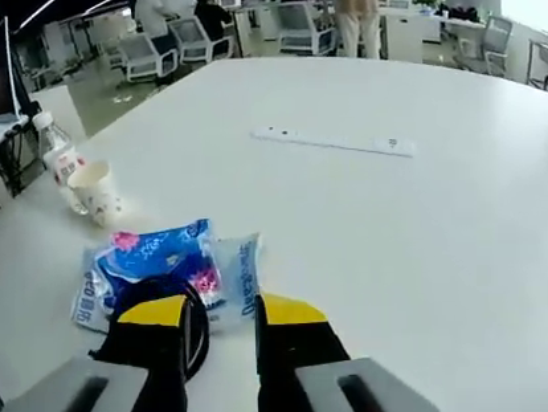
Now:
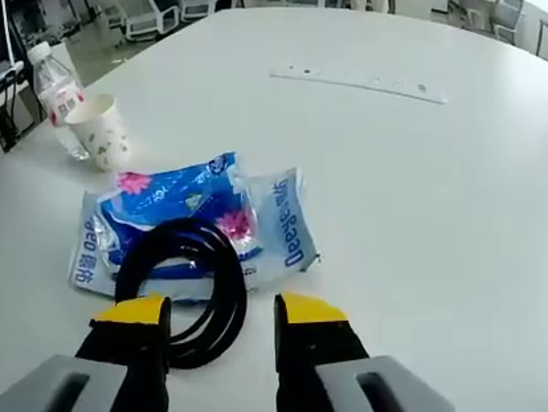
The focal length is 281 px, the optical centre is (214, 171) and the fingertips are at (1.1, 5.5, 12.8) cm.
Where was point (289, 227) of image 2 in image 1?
[246, 284]
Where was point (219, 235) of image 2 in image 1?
[190, 289]
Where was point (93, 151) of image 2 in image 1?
[91, 210]
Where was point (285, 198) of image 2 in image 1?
[247, 259]
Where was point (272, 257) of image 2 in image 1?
[232, 307]
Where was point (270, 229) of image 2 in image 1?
[232, 285]
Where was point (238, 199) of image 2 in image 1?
[207, 261]
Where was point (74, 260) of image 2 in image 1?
[76, 302]
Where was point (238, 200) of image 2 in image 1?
[207, 262]
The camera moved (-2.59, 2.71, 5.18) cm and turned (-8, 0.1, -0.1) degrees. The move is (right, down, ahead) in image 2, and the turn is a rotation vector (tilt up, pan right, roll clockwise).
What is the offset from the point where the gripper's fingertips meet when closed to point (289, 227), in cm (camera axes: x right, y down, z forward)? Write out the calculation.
Match in image 1: (246, 284)
Lens distortion: small
Corrected for the turn = (246, 284) rotated by (8, -0.1, 0.1) degrees = (244, 241)
Parallax in x = 244 - 289 = -45 px
Pixels from centre = 244 - 214 = 30 px
Depth = (focal length · move right - pixels from centre · move ahead) / parallax = (281 · (-2.59) - 30 · 5.18) / (-45) = (-727.79 - 155.4) / (-45) = -883.19 / (-45) = 19.6 cm
Right of the camera ≈ 5.5 cm
Down from the camera ≈ 4.1 cm
Offset = (right, down, depth) - fingertips = (5.5, 4.1, 19.6) - (1.1, 5.5, 12.8) = (4.4, -1.4, 6.8) cm
Would the fingertips close on that exact spot? no
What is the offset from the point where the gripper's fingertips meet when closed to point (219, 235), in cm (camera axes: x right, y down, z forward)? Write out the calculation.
Match in image 1: (190, 289)
Lens distortion: small
Corrected for the turn = (190, 289) rotated by (8, -0.1, 0.1) degrees = (190, 245)
Parallax in x = 190 - 219 = -29 px
Pixels from centre = 190 - 214 = -24 px
Depth = (focal length · move right - pixels from centre · move ahead) / parallax = (281 · (-2.59) - (-24) · 5.18) / (-29) = (-727.79 - (-124.32)) / (-29) = -603.47 / (-29) = 20.8 cm
Right of the camera = (x - centre x) · depth / focal length = (219 - 214) · 20.8 / 281 = 0.4 cm
Down from the camera = (y - centre y) · depth / focal length = (235 - 171) · 20.8 / 281 = 4.7 cm
Offset = (right, down, depth) - fingertips = (0.4, 4.7, 20.8) - (1.1, 5.5, 12.8) = (-0.7, -0.8, 8.0) cm
Would the fingertips close on that exact spot? no
